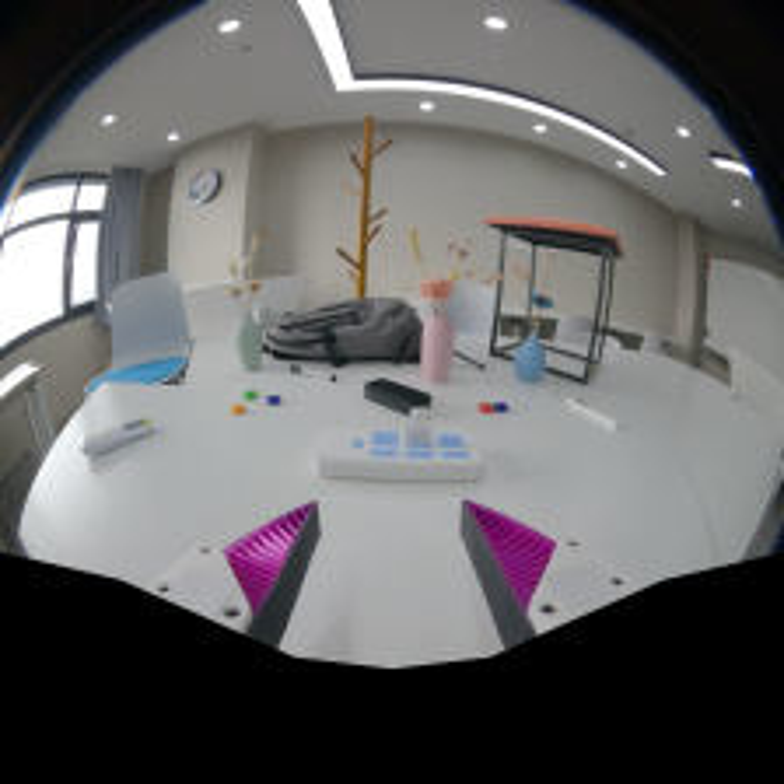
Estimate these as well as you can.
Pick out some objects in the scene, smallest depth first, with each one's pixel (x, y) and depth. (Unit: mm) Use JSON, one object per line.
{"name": "white power strip", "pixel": [341, 453], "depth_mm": 375}
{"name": "black case", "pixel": [390, 393], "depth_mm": 570}
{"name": "pink vase", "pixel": [439, 330], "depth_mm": 681}
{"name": "green vase", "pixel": [250, 337], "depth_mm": 720}
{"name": "blue vase", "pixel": [530, 358], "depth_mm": 734}
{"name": "gray backpack", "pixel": [369, 327], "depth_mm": 809}
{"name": "white chair", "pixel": [152, 341], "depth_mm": 1018}
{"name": "wooden coat rack", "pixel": [369, 222], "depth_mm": 1268}
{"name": "white chair", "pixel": [278, 295], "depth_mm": 1628}
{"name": "white chair", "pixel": [470, 306], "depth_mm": 1684}
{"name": "white chair", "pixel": [568, 323], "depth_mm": 2210}

